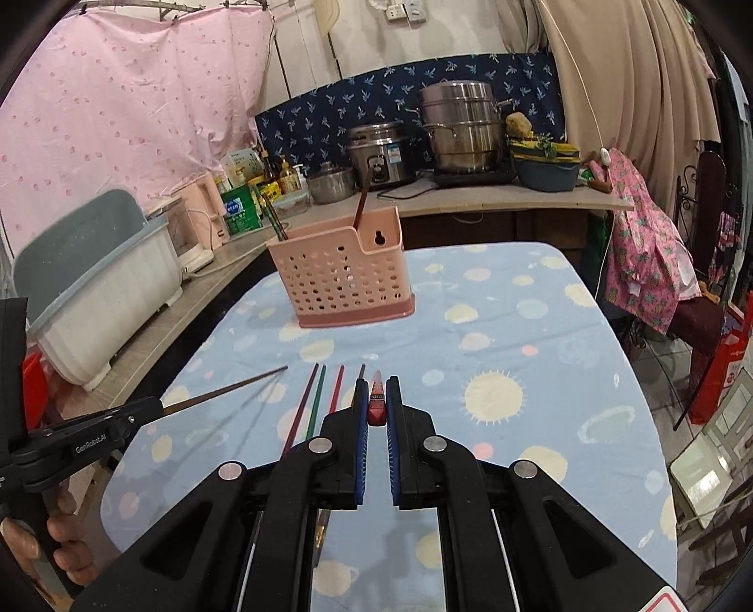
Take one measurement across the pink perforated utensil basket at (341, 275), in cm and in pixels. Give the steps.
Actual span: about 15.9 cm
Edge pixels: (330, 219), (351, 324)
Span in pixels = sqrt((351 - 330)^2 + (324 - 219)^2) = 107 px
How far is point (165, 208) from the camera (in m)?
0.588
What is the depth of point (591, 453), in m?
0.187
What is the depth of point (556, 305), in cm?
35.4
